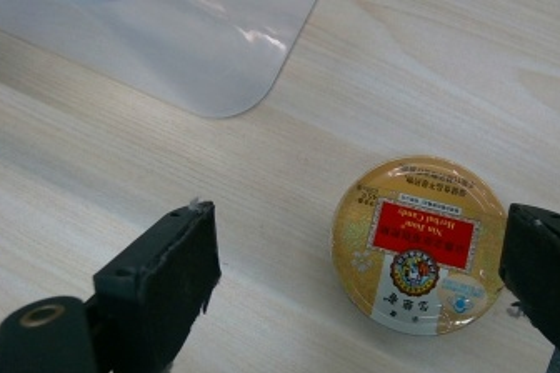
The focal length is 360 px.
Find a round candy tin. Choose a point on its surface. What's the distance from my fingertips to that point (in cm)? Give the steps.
Where the fingertips would meet: pixel (356, 220), depth ≈ 11.2 cm
Round candy tin: pixel (420, 220), depth ≈ 14.3 cm
Forward = object depth − fingertip depth = 14.3 − 11.2 = 3.1 cm
Right of the fingertips ≈ 2.8 cm
Down from the fingertips ≈ 0.2 cm
Total distance = √(forward² + right² + down²) = √(3.1² + 2.8² + 0.2²) = 4.2 cm
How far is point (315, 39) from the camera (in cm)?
18.2
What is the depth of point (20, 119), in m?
0.184
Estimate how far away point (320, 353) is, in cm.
15.9
